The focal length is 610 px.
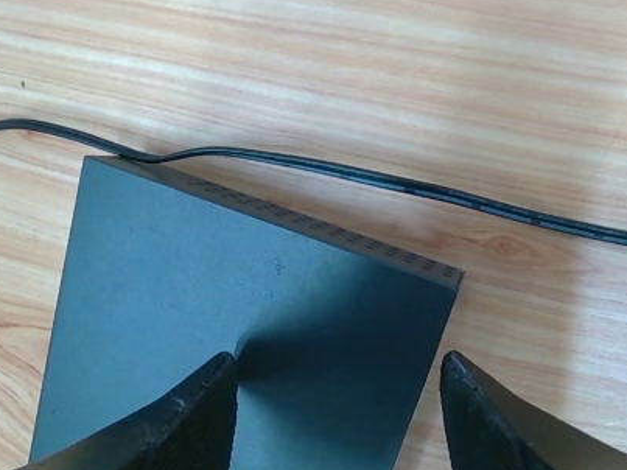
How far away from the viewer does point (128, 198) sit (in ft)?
0.50

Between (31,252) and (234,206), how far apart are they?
0.08 m

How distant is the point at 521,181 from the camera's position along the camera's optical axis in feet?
0.49

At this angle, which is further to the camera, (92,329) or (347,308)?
(92,329)

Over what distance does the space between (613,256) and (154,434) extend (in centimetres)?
11.5

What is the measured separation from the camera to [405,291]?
0.13 metres

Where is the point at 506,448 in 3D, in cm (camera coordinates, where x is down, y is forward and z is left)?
(3.3, 9.0, -3.0)

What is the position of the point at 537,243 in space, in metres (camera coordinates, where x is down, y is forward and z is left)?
(0.002, 0.150, -0.056)

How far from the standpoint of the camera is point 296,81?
0.537 feet

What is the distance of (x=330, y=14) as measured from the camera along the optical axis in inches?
6.26

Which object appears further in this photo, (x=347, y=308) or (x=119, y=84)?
(x=119, y=84)

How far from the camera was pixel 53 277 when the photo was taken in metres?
0.19

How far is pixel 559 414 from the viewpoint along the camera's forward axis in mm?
152

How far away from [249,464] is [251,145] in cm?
8.5

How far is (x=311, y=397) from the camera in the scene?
14.3 cm

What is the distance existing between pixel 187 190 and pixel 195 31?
1.92 inches

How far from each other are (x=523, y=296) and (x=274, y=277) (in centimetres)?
6.4

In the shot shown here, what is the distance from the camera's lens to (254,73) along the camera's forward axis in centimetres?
16.7

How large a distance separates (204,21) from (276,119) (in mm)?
33

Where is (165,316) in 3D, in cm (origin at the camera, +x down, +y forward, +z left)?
(2.1, 15.3, 3.7)
